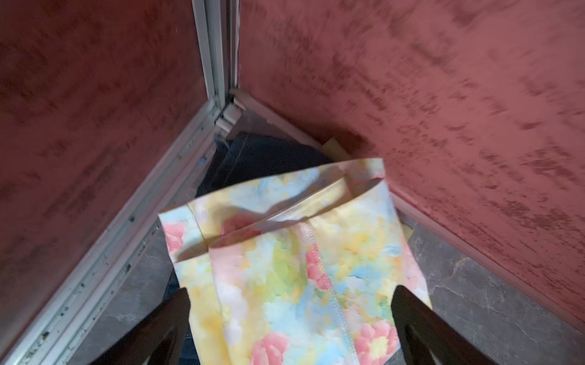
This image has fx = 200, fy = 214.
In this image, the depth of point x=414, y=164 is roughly 28.6 cm.
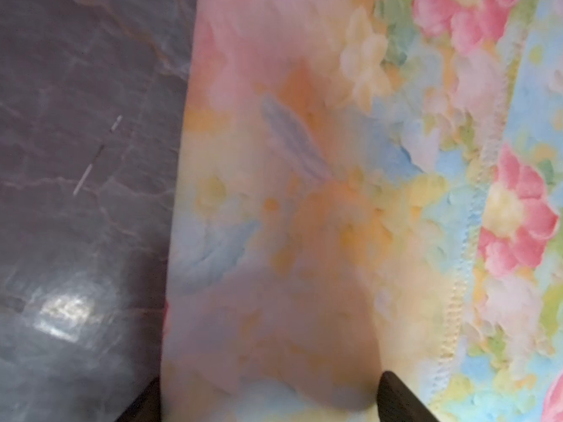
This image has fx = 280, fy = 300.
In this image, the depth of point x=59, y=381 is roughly 8.5 cm.
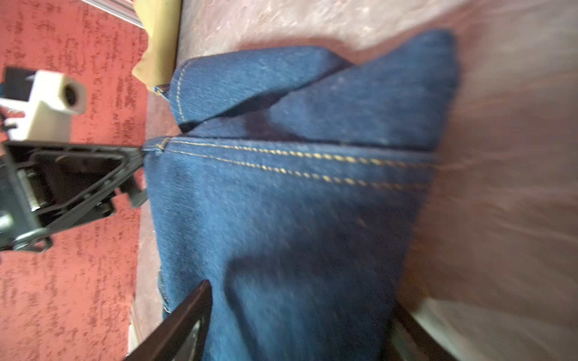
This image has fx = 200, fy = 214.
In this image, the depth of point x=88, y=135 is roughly 50.3 cm.
